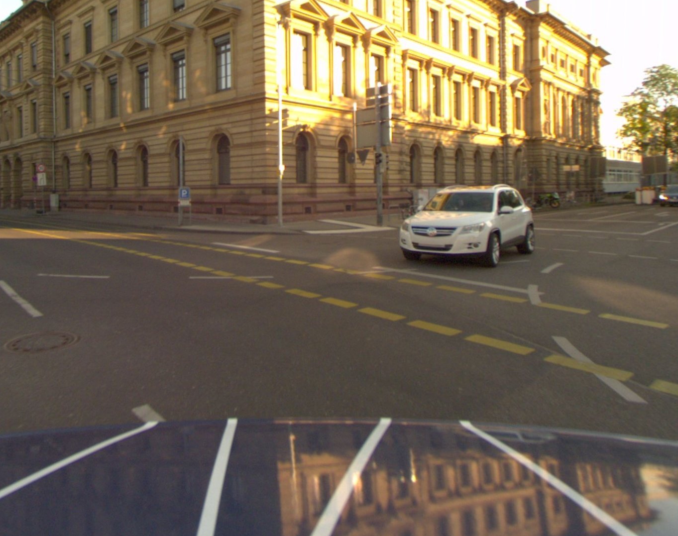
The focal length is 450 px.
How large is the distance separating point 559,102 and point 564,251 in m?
40.1

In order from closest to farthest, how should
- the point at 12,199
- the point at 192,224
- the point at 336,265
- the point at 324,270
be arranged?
the point at 324,270 < the point at 336,265 < the point at 192,224 < the point at 12,199

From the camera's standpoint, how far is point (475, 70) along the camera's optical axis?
113ft

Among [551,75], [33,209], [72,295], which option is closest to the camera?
[72,295]

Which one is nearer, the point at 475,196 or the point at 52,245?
the point at 475,196

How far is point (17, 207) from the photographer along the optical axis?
114ft

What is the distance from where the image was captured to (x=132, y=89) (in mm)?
24412

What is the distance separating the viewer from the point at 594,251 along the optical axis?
13.6 meters

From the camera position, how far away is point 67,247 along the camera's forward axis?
486 inches

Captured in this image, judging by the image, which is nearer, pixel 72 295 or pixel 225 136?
pixel 72 295

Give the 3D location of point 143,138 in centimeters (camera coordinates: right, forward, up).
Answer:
(-1151, 2414, 748)

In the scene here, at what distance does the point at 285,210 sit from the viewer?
2040 centimetres

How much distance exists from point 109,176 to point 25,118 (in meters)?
14.2

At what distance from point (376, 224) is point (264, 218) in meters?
5.12

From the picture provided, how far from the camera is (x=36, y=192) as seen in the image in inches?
1235

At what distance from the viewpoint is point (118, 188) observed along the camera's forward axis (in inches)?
1055

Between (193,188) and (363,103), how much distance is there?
10304mm

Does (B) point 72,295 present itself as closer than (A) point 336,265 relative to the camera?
Yes

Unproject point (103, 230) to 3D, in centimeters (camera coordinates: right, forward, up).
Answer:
(-1064, 1869, 153)

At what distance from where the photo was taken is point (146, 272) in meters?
8.77

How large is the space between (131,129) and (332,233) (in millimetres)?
15230

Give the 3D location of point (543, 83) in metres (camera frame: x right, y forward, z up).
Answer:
(17.11, 42.42, 16.21)

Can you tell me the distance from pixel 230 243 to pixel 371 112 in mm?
10195
